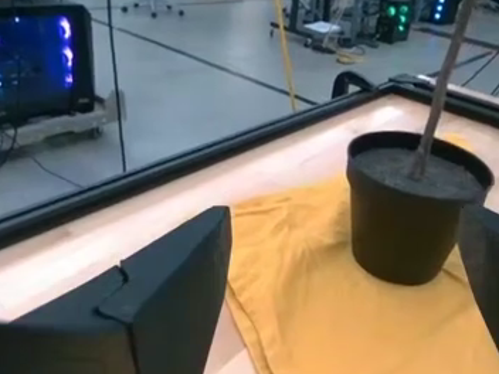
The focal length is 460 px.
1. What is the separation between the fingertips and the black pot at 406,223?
roughly 24.3 cm
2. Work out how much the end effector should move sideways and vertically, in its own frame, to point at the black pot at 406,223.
right 6.2 cm, then down 11.2 cm
